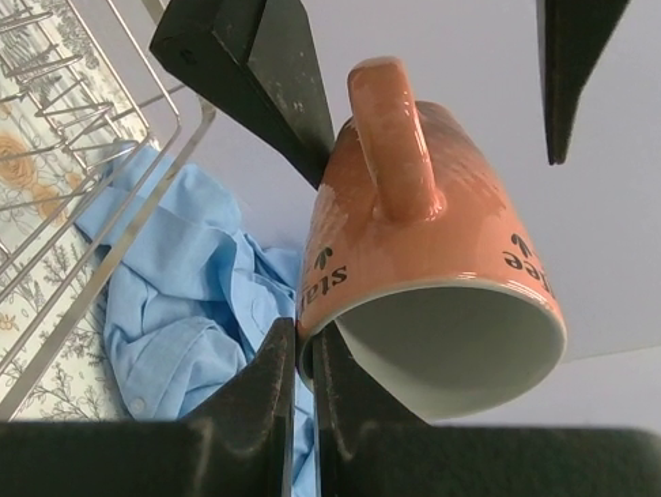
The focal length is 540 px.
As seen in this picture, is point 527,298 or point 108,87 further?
point 108,87

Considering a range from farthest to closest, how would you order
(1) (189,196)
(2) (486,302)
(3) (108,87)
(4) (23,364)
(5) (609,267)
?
(5) (609,267), (3) (108,87), (1) (189,196), (4) (23,364), (2) (486,302)

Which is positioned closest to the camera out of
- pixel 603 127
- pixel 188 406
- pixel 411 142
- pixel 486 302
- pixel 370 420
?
pixel 370 420

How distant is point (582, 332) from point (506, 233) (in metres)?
0.645

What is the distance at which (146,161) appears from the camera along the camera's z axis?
1.527 ft

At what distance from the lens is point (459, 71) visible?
52.3 centimetres

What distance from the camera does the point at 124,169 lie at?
0.447 metres

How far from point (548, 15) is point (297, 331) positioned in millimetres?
95

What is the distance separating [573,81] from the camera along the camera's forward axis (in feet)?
0.457

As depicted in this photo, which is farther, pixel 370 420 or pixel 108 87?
pixel 108 87

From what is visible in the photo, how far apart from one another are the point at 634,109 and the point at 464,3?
7.73 inches

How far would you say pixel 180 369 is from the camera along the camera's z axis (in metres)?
0.391

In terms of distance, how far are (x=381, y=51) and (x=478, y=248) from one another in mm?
441

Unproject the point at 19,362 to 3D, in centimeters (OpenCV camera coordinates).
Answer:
(-19.9, 7.3, 33.1)

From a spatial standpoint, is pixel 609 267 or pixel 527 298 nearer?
pixel 527 298

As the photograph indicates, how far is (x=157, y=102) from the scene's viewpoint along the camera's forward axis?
1.819ft

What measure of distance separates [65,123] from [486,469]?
472 millimetres

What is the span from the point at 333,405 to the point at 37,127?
1.334 feet

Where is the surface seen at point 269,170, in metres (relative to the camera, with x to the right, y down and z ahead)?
(-0.069, -0.087, 0.606)

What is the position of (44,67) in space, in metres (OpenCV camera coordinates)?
(-0.230, -0.145, 0.421)

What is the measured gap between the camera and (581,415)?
0.659m

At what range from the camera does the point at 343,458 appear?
4.1 cm

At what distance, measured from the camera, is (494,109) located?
541 mm
